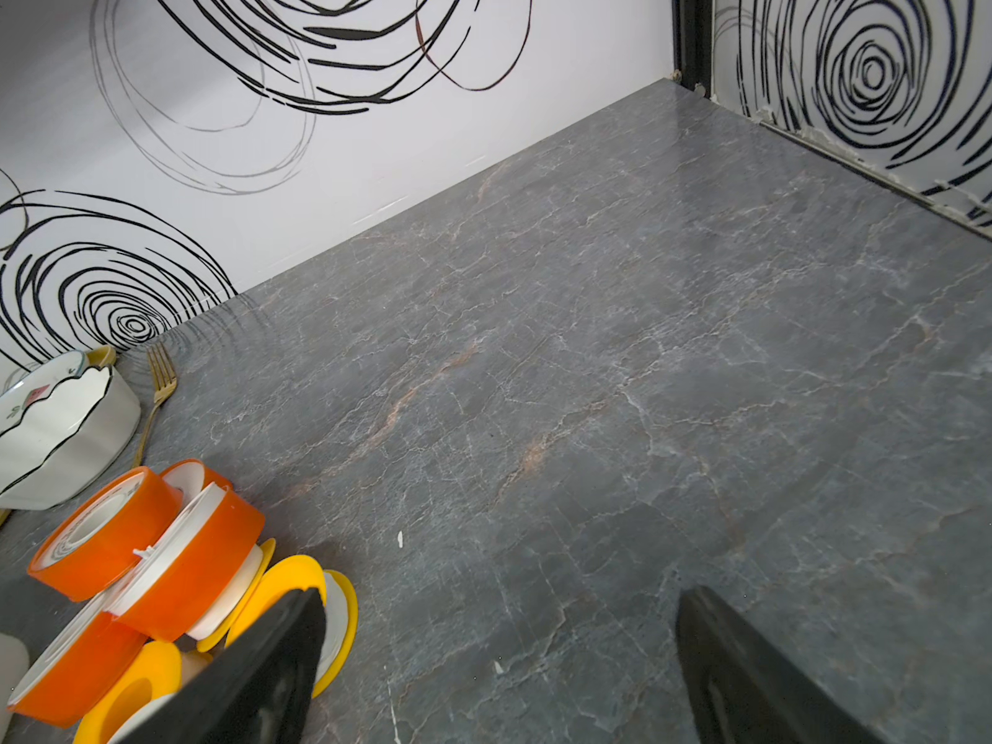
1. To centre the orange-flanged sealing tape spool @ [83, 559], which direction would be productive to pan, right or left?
Left
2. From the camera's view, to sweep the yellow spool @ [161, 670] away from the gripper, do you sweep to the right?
No
